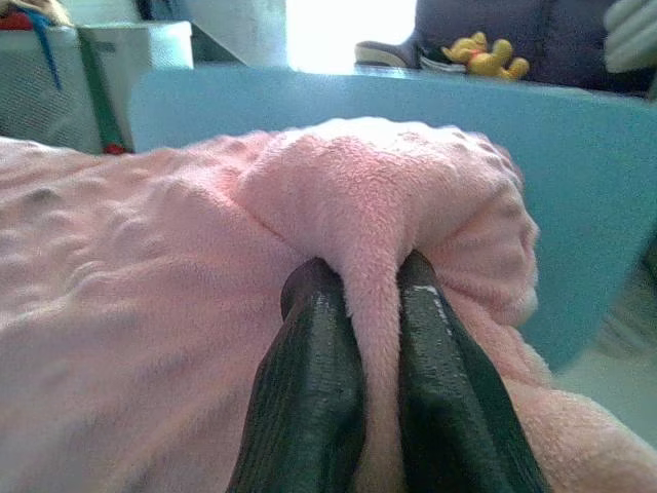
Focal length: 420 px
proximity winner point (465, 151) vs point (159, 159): Point (465, 151).
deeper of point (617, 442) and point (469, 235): Point (469, 235).
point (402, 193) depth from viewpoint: 3.3 inches.
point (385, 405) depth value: 2.5 inches.
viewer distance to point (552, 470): 2.8 inches.
